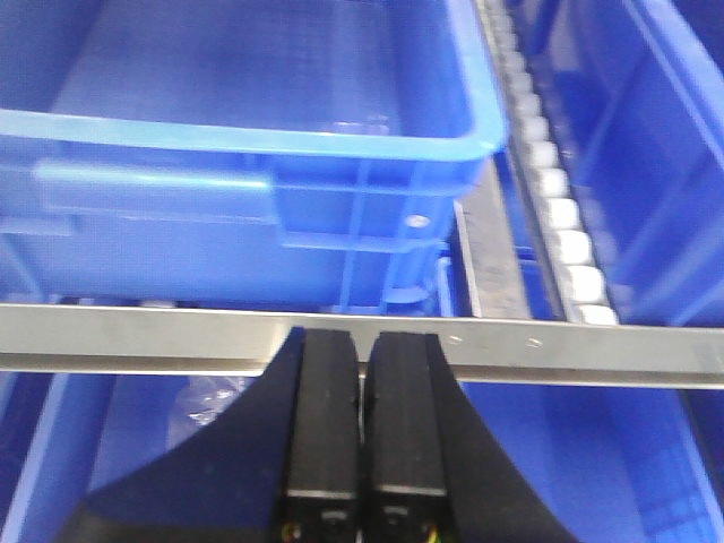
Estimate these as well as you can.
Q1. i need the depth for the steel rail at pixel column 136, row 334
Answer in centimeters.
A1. 37.7 centimeters from the camera.

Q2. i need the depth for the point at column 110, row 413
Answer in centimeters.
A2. 81.1 centimeters from the camera.

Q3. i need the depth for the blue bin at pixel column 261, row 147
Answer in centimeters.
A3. 24.3 centimeters from the camera.

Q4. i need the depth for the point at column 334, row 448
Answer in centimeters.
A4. 8.7 centimeters from the camera.

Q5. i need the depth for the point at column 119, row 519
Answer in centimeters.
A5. 6.6 centimeters from the camera.

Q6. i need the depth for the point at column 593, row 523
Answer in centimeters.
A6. 78.5 centimeters from the camera.

